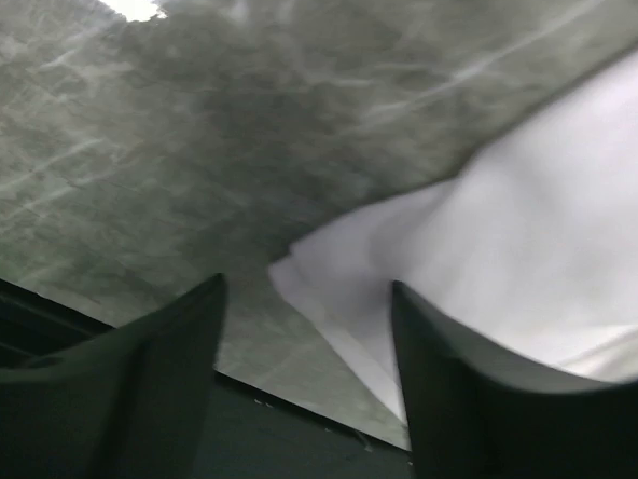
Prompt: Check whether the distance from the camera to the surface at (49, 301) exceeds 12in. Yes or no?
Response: no

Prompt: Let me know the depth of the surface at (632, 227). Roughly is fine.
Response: about 17cm

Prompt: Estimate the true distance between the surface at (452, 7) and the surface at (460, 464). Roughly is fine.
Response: about 11cm

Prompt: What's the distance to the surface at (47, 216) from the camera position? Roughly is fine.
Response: about 13cm

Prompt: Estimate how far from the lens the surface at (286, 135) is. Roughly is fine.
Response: about 13cm

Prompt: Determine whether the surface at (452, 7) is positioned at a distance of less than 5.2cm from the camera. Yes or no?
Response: no

